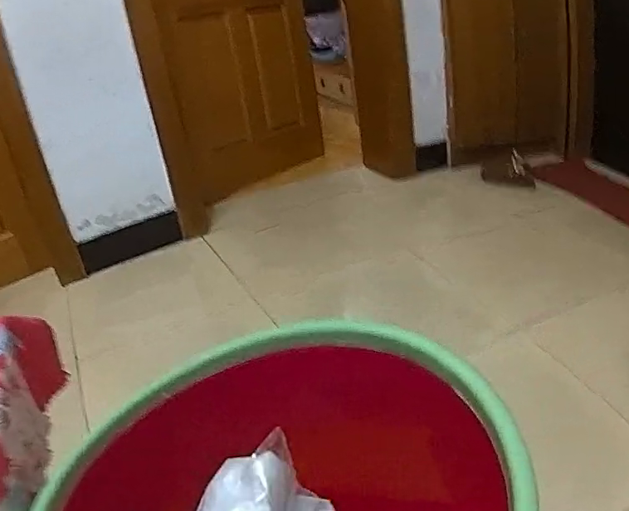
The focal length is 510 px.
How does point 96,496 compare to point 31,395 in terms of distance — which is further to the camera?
point 31,395

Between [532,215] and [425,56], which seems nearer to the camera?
[532,215]

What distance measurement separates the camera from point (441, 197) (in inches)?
74.07

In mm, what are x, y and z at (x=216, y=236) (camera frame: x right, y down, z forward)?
(-334, -72, 1746)

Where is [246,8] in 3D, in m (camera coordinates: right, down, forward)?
(-0.232, -1.033, 1.910)

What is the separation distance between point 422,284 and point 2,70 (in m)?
1.351

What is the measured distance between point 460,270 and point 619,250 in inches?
24.54

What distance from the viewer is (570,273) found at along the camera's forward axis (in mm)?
1376

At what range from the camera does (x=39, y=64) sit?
1297mm

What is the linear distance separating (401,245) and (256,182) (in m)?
0.831

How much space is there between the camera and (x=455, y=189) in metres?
1.952

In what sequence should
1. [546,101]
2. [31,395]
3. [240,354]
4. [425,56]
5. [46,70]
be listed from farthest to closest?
[546,101]
[425,56]
[46,70]
[31,395]
[240,354]

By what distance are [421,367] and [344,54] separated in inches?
129.75

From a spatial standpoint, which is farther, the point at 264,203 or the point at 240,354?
the point at 264,203

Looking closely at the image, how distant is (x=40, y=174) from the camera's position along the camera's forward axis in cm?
142.1

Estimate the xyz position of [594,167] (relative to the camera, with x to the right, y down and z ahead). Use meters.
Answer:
(1.359, -0.514, 2.218)

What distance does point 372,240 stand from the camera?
161.3 cm

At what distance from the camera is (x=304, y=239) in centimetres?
164.5

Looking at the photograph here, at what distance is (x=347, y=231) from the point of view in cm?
168.2

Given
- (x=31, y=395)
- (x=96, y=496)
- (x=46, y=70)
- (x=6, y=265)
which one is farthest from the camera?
(x=6, y=265)

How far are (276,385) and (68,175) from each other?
55.93 inches

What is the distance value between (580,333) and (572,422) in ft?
1.032

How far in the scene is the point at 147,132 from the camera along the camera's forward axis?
154.9 cm
